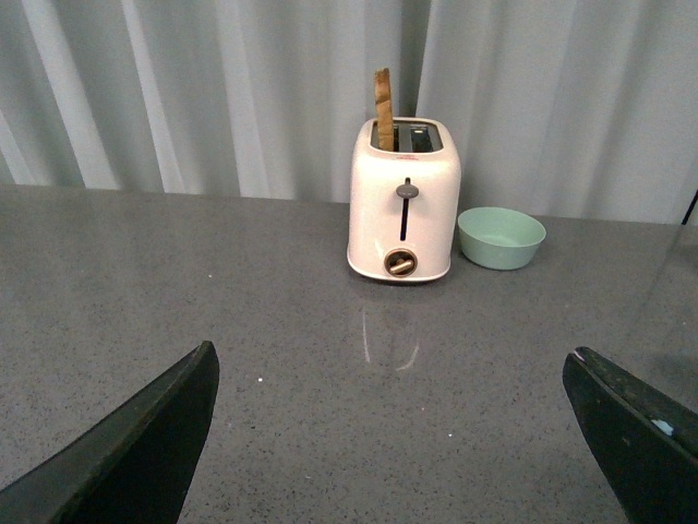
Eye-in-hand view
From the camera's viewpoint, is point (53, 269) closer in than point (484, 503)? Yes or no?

no

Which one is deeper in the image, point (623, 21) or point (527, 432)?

point (623, 21)

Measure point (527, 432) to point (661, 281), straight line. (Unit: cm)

36.1 centimeters

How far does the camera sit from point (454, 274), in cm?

58.6 centimeters

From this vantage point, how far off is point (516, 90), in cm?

64.6 centimeters

